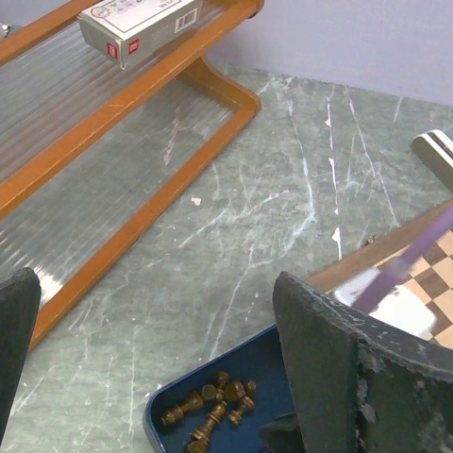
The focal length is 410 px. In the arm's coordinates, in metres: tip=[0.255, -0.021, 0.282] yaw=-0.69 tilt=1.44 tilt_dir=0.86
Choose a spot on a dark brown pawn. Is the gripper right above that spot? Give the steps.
Dark brown pawn: pixel (193, 403)
Spot straight below the gripper: (130, 398)
Gap right in the picture ≈ 0.056 m
Gap up in the picture ≈ -0.005 m
Picture right, in the arm's axes = (cos(yaw), sin(yaw)) = (cos(-0.69), sin(-0.69)) = (0.771, -0.637)
Picture up, in the arm's axes = (-sin(yaw), cos(yaw)) = (0.637, 0.771)
Move = gap right * picture right + gap up * picture up = 0.056 * (0.771, -0.637) + (-0.005) * (0.637, 0.771) = (0.040, -0.040) m
Goal = tip + move = (0.255, -0.021) + (0.040, -0.040) = (0.295, -0.061) m
Distance to move = sqrt(0.040^2 + (-0.040)^2) = 0.057 m
Lined up (within 0.02 m)? 0.057 >= 0.02, so no
